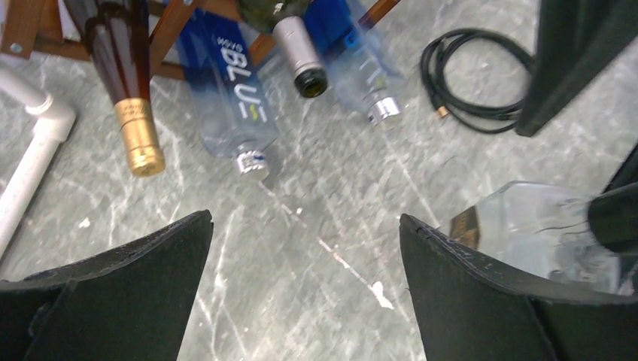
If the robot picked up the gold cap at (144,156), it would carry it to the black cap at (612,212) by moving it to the right in the frame.
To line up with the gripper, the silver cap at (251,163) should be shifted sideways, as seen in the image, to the right.
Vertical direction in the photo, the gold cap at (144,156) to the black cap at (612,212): down.
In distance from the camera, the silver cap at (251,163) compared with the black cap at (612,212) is farther.
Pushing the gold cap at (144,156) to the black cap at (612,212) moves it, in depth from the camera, closer
